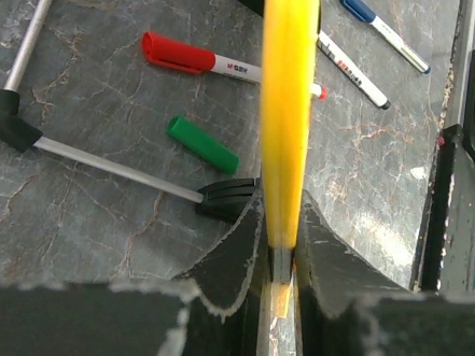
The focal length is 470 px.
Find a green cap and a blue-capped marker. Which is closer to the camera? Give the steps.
Green cap: at (185, 131), depth ≈ 23.8 cm
Blue-capped marker: at (350, 0), depth ≈ 41.0 cm
Depths: 23.8 < 41.0
Answer: green cap
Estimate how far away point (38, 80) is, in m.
0.198
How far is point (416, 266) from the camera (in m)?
0.379
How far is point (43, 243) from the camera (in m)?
0.181
